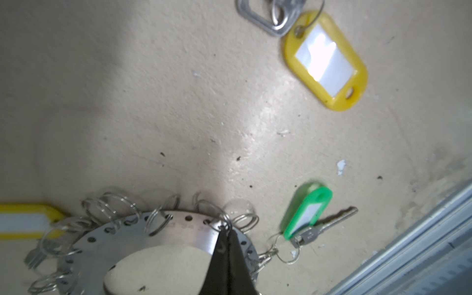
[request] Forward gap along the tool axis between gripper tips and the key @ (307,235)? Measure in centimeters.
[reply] 2.0cm
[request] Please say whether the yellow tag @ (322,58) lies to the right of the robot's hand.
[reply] Yes
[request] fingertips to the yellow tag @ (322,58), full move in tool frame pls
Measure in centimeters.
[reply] Right: 4.3cm, up: 8.6cm, forward: 1.7cm
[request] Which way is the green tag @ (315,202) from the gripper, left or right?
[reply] Right
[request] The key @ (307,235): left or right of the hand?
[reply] Right
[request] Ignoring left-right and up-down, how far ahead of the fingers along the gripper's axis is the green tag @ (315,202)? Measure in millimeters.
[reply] 15mm
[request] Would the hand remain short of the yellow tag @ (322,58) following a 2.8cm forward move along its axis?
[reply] No
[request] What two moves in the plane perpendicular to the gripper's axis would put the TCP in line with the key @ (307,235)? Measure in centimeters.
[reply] Right: 6.2cm, down: 2.6cm
